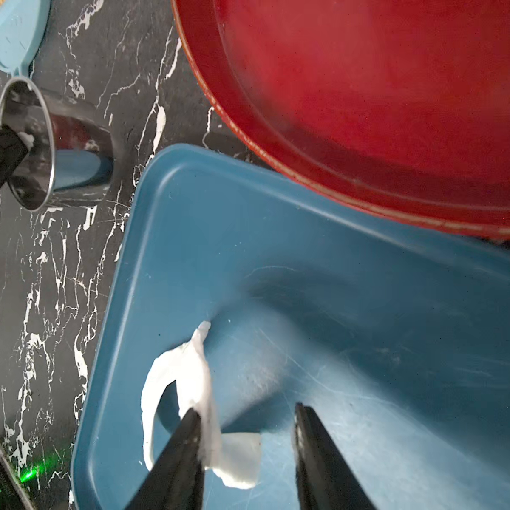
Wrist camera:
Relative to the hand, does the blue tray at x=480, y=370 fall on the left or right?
Right.
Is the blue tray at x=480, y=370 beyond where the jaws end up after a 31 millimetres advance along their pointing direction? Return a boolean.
False
